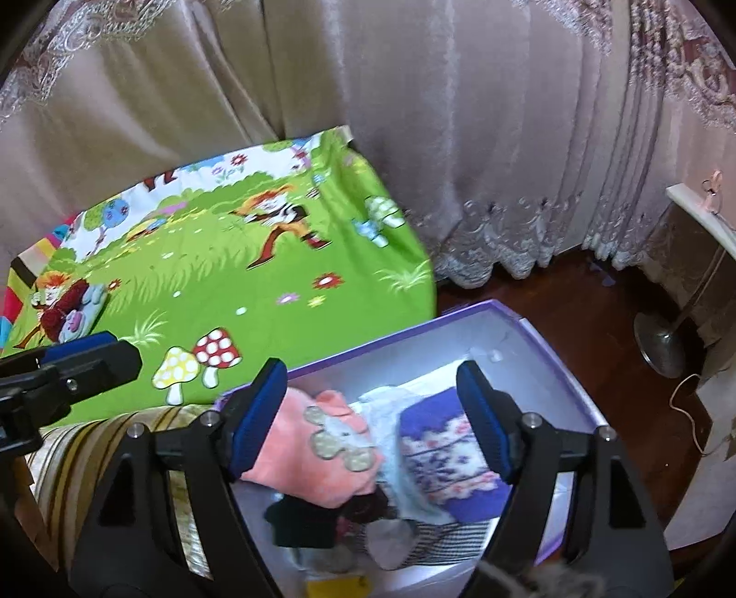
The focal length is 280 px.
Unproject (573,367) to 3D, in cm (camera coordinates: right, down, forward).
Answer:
(77.8, 31.3, 85.8)

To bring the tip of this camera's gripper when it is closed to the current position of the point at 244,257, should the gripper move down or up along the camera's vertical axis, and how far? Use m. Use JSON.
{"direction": "up", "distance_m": 0.077}

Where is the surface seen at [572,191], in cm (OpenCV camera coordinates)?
(77.6, -36.5, 84.9)

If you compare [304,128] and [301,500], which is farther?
[304,128]

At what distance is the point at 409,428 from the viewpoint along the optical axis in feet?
0.69

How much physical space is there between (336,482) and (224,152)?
73.9cm

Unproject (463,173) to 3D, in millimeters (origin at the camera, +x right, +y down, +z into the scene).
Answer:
(262, -321, 735)

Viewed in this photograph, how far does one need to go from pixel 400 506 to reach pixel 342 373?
143 mm

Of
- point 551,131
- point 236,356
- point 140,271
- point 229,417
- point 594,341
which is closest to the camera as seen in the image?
point 229,417

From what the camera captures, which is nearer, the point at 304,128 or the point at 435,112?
the point at 435,112

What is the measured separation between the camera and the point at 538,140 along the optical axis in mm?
640

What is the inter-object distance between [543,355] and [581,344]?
3.258 ft

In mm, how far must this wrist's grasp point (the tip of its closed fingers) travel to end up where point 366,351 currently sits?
132

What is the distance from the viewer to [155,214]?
52.6cm

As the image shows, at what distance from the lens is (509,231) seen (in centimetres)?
88.7

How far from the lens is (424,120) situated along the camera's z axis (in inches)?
23.05

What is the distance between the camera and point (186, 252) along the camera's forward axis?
0.39 meters

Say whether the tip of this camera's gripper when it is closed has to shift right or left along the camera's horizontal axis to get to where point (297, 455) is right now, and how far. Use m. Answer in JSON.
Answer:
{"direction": "left", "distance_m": 0.059}

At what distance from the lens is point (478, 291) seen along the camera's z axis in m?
1.13

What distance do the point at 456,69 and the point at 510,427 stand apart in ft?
2.37

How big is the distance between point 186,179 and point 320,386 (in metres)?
0.64

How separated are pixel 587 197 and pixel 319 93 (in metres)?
1.20

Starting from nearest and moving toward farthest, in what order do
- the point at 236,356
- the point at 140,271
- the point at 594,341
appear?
the point at 236,356 → the point at 140,271 → the point at 594,341

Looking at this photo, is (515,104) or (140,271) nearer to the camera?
(140,271)

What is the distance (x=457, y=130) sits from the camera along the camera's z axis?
630 mm

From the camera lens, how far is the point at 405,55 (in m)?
0.46

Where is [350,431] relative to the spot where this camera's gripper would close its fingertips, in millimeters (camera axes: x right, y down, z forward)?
(-18, 79, 76)
